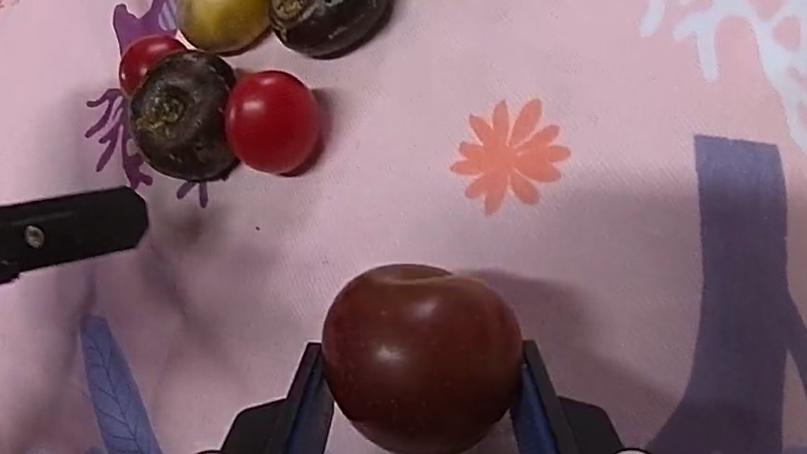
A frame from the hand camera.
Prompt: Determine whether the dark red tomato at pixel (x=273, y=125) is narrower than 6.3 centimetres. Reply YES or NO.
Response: YES

